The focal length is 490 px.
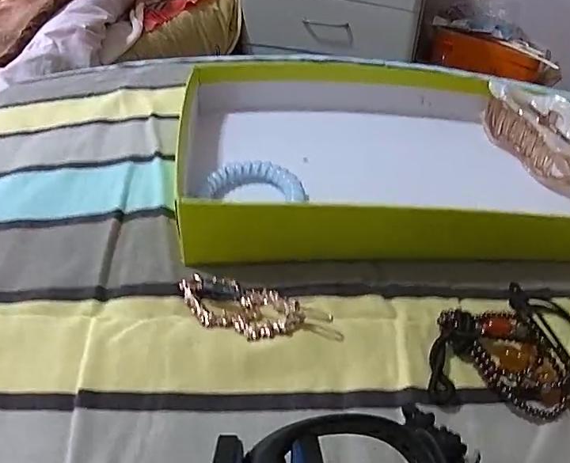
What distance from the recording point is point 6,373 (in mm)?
160

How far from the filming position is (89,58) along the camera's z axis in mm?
633

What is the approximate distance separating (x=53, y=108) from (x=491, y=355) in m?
0.328

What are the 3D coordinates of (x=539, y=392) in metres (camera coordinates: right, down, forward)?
(0.101, 0.059, 0.165)

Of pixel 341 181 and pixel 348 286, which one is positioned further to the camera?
pixel 341 181

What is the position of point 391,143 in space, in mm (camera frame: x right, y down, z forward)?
(66, -56, 296)

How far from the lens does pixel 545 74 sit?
1.111 meters

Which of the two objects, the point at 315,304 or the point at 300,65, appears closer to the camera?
the point at 315,304

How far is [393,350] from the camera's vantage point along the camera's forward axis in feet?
0.597

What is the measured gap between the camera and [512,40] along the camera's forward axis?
1188 millimetres

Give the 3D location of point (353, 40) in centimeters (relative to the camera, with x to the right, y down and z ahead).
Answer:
(15.0, -42.4, 100.8)

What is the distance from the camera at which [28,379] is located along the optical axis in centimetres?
15.9

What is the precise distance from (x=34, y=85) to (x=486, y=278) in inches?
14.65

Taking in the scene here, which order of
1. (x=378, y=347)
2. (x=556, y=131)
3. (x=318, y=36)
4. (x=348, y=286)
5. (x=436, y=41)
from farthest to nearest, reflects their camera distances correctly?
(x=436, y=41) → (x=318, y=36) → (x=556, y=131) → (x=348, y=286) → (x=378, y=347)

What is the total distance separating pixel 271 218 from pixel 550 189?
0.196 meters

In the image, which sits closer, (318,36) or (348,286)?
(348,286)

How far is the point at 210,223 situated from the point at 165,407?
0.074m

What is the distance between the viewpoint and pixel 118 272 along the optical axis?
20.3 cm

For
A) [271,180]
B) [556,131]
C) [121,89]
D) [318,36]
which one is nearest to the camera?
[271,180]

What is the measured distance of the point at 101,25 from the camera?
0.708 metres

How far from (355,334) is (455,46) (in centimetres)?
115.9

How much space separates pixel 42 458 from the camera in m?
0.136

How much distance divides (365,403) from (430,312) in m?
0.055
